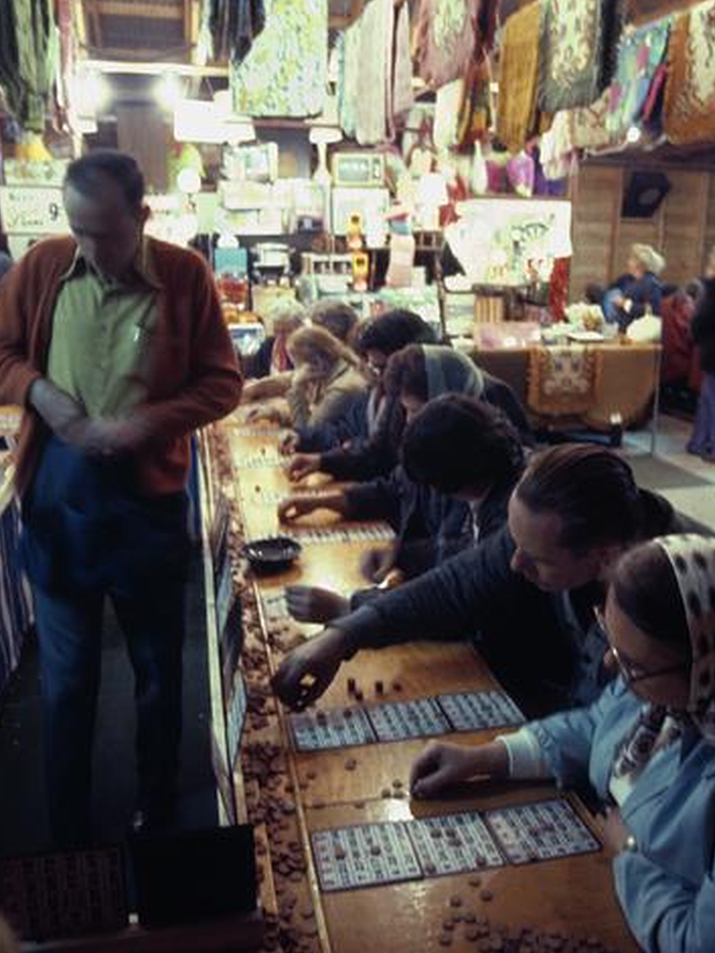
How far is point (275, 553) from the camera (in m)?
3.889
